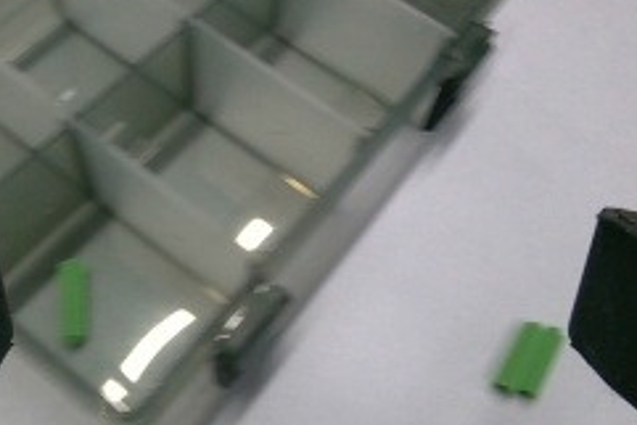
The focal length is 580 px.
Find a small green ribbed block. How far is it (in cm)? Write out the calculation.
Position in the image: (537, 341)
Endpoints: (510, 349), (547, 368)
Span in pixels = √((547 − 510)² + (368 − 349)²) = 42 px
True span ≈ 1.3 cm
Depth = focal length × true span ÷ span in pixels = 580 × 1.3 ÷ 42 = 18.0 cm
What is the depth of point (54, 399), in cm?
16.1
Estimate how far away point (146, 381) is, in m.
0.166
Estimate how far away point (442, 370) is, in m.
0.175
